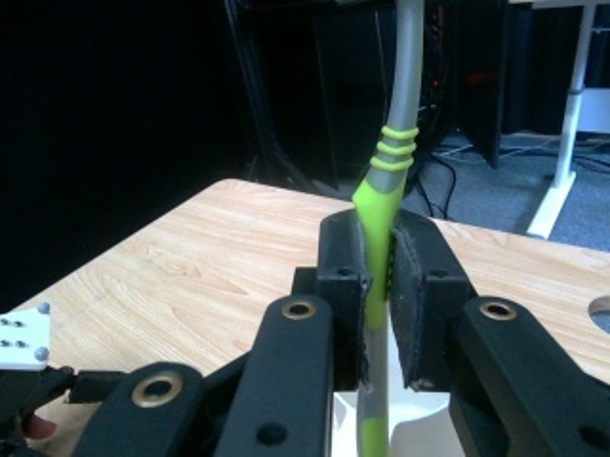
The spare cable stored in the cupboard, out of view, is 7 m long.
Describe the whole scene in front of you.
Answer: Black gripper jaws are holding a slim, two-tone stick-like item upright over a light wood table, with something white beneath it. Behind the table are dark equipment or furniture, cables on a carpeted floor, and a white metal leg on the right.
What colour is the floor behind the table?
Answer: The floor is a bluish grey.
distance camera the grey-and-lime-green stick-shaped utensil at pixel x=386, y=179
Measure in cm. A rough figure will do. Format: JSON
Answer: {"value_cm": 9}
Could you check which is nearer to the camera, point x=325, y=88 or point x=136, y=111? Format: JSON
Answer: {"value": "point x=136, y=111"}
Checking: how far is point x=94, y=311 from my camera right now in cm? A rough figure will do. Format: JSON
Answer: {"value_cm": 45}
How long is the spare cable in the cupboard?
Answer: 7 m
For this image, determine the depth of point x=147, y=139. Measure in cm. A rough figure will do. Format: JSON
Answer: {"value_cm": 128}
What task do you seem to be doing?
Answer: Gripping and moving a slim handled item
